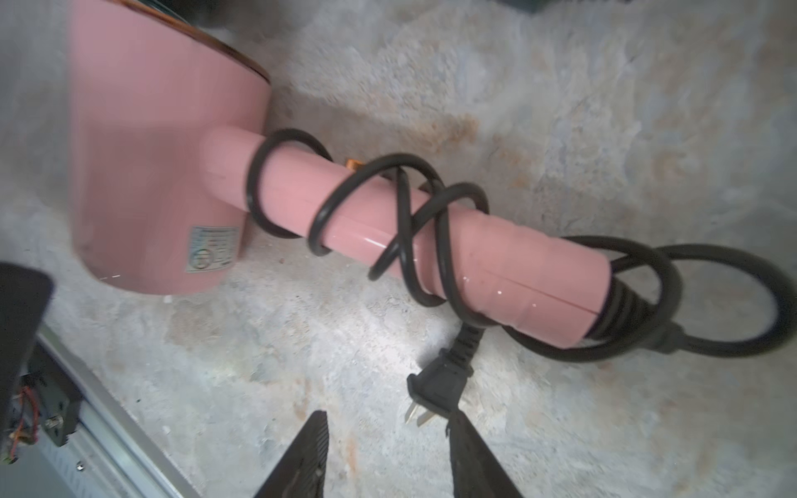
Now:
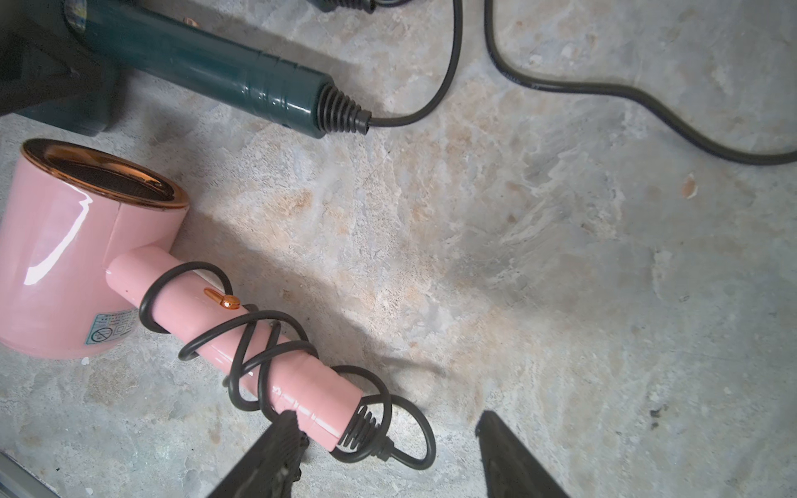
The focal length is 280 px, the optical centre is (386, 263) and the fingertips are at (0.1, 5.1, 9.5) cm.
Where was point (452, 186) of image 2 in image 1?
[751, 126]
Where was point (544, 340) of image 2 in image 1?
out of view
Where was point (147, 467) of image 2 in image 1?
[223, 423]
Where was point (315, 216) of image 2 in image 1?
[477, 157]
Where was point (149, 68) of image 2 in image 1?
out of view
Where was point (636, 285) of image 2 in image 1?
out of view
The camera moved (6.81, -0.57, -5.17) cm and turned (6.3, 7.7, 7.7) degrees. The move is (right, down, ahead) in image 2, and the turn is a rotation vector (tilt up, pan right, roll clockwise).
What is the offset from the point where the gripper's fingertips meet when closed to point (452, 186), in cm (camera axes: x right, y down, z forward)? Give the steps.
Same point in image 1: (751, 126)
Lens distortion: small
Without the rotation = (751, 126) rotated by (-6.3, -7.7, -7.7) degrees = (636, 142)
Disparity in x = 636 - 452 = 184 px
Pixels from centre = 636 - 386 = 250 px
Depth = (focal length * move right - pixels from centre * move ahead) / disparity = (280 * 6.81 - 250 * (-5.17)) / 184 = (1906.8 - (-1292.5)) / 184 = 3199.3 / 184 = 17.4 cm
Right of the camera ~ 4.1 cm
Down from the camera ~ -4.5 cm
From the fingertips = (right, down, depth) - fingertips = (4.1, -4.5, 17.4) - (0.1, 5.1, 9.5) = (4.0, -9.6, 7.9) cm
Between the fingers? no
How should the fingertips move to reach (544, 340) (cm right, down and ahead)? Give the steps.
Same point in image 1: out of view, so can't triangulate
Estimated depth ~ 16.6 cm
Right of the camera ~ 9.4 cm
Down from the camera ~ 4.2 cm
From the fingertips = (right, down, depth) - fingertips = (9.4, 4.2, 16.6) - (0.1, 5.1, 9.5) = (9.3, -0.9, 7.1) cm
Between the fingers? no
